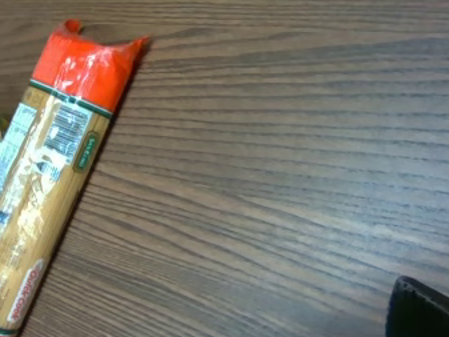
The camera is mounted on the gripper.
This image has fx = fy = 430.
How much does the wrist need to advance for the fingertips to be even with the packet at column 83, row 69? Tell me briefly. Approx. 25.1 cm.
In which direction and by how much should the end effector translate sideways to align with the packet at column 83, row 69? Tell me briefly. Should be 7.3 cm left.
